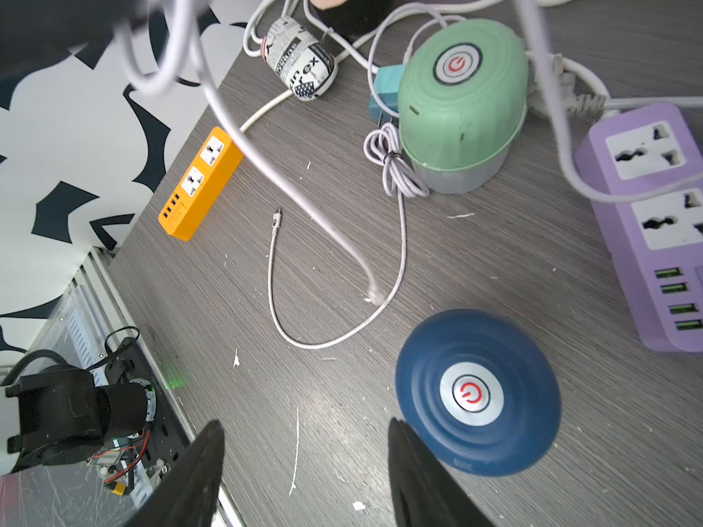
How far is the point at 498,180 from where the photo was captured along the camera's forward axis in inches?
11.69

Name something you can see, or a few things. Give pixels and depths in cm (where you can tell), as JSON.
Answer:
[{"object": "navy grinder", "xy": [478, 393], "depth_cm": 16.3}, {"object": "purple power strip", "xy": [663, 219]}]

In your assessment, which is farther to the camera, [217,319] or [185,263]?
[185,263]

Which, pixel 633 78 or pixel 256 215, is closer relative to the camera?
pixel 633 78

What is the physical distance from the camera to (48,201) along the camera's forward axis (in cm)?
40.6

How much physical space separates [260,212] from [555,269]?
32.1 centimetres

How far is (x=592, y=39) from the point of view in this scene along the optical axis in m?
0.296

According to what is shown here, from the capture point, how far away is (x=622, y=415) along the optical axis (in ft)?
0.777

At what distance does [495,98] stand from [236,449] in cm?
39.5

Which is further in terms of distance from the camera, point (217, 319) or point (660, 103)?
point (217, 319)

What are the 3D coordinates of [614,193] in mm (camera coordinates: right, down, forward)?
(185, -47, 240)

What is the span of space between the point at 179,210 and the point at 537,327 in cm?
44.0

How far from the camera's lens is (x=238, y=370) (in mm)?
348

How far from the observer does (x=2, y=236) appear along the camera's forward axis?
384mm

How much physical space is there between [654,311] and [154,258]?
1.853 feet

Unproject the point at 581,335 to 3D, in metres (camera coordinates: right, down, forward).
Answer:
(0.173, 0.052, 0.254)

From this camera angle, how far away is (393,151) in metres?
0.321

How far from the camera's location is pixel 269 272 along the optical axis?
360mm
